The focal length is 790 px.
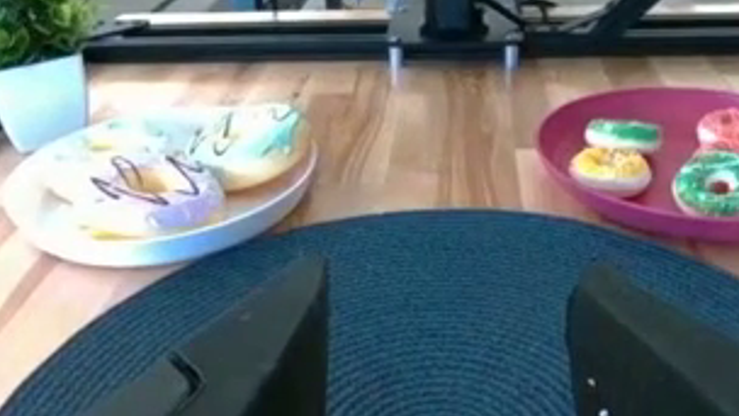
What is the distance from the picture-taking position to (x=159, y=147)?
1.687 ft

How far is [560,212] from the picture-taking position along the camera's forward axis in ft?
1.574

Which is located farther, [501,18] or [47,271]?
[501,18]

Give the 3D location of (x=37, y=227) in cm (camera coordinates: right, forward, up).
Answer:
(-19.9, 47.8, -1.1)

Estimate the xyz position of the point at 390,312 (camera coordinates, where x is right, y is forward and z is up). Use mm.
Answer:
(11, 399, -52)

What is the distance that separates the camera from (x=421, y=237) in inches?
18.07

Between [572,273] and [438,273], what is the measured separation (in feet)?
0.233

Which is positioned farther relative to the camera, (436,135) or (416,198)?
(436,135)

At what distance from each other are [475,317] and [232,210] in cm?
17.3

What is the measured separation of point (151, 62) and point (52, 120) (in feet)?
0.689

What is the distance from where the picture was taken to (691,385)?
0.072 metres

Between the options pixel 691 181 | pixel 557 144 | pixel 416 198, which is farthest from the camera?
pixel 557 144

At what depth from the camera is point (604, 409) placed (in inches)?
3.64

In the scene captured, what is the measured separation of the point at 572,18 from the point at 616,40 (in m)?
0.059

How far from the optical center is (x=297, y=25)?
0.830 metres

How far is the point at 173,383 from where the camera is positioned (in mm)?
70

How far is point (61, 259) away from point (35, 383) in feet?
0.376

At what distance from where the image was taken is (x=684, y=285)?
39.9cm

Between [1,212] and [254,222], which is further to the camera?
[1,212]

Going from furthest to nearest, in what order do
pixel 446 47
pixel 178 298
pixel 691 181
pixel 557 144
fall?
pixel 446 47 → pixel 557 144 → pixel 691 181 → pixel 178 298

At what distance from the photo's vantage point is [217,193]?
0.472m

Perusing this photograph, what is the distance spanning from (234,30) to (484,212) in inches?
17.70

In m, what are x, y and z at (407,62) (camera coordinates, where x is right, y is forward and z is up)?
(0.036, 0.747, 0.139)
